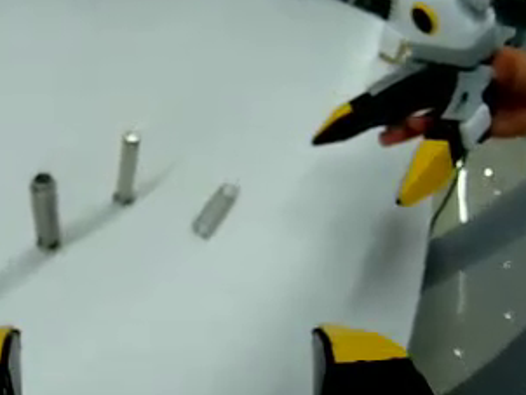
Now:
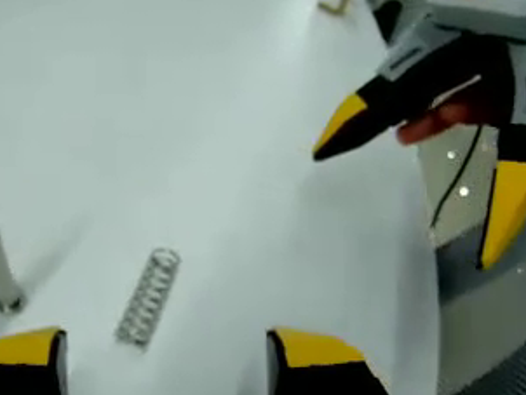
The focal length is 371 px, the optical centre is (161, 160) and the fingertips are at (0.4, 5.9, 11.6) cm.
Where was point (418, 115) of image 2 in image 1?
[396, 124]
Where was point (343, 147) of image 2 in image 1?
[333, 138]
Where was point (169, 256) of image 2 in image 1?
[231, 190]
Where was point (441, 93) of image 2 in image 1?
[416, 110]
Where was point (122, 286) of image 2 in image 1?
[197, 204]
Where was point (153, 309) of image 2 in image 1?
[216, 219]
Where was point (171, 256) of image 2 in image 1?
[232, 191]
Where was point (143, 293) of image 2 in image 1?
[211, 208]
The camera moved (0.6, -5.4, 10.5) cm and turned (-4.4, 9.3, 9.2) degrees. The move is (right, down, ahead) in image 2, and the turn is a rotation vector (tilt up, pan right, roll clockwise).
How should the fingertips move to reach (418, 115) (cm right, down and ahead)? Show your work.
Match in image 1: (396, 124)
Lens distortion: too large to triangulate
Depth by eye ~ 19.9 cm
Right of the camera ~ 16.9 cm
Down from the camera ~ -2.9 cm
Offset = (right, down, depth) - fingertips = (16.9, -2.9, 19.9) - (0.4, 5.9, 11.6) = (16.5, -8.8, 8.3) cm
Between the fingers? no
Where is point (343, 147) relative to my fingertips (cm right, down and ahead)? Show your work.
Match in image 1: (333, 138)
Lens distortion: too large to triangulate
Depth by eye ~ 21.0 cm
Right of the camera ~ 11.3 cm
Down from the camera ~ -0.8 cm
Offset = (right, down, depth) - fingertips = (11.3, -0.8, 21.0) - (0.4, 5.9, 11.6) = (10.9, -6.7, 9.4) cm
Between the fingers? no
